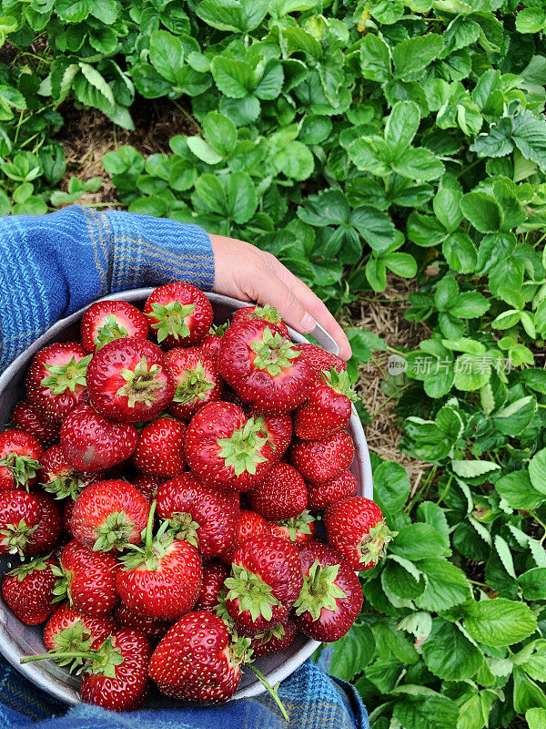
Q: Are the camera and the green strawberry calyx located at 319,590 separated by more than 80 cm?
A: Nope
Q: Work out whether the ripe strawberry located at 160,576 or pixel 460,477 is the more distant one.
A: My answer is pixel 460,477.
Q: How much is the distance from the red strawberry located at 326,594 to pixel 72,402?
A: Just about 13.8 cm.
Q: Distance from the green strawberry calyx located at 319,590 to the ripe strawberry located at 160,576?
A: About 7.0 cm, straight-line.
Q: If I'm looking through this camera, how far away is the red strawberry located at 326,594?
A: It's 37.5 cm away.
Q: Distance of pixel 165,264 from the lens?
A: Pixel 165,264 sits about 44.7 cm away.
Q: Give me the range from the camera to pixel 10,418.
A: About 40.7 cm from the camera.
